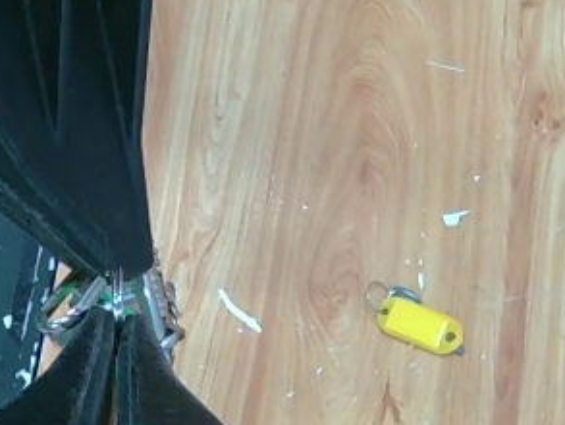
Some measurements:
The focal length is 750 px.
sensor-to-pixel (544, 329) distance = 457 mm
pixel (257, 261) camera range = 447 mm
pixel (400, 72) observed depth = 481 mm
depth reading for pixel (226, 6) = 479 mm
